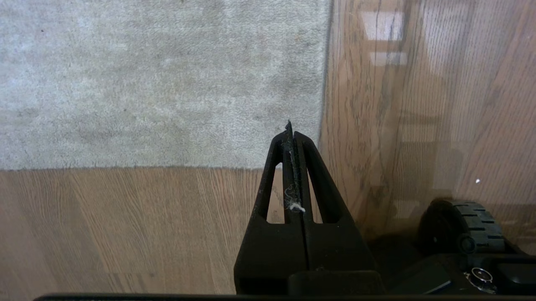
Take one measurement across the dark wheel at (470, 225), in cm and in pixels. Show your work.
Real size ≈ 13.4 cm
Endpoints: (419, 225), (499, 226)
Apparent size = √((499 - 419)² + (226 - 225)²) = 80 px
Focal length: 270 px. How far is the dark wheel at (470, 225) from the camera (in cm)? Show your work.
Distance from the camera = focal length · real size / apparent size = 270 · 13.4 / 80 = 45.2 cm
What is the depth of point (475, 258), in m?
0.379
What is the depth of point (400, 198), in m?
0.536
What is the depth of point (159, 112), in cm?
46.1
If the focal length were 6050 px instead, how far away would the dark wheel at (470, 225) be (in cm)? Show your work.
Distance from the camera = focal length · real size / apparent size = 6050 · 13.4 / 80 = 1013.4 cm
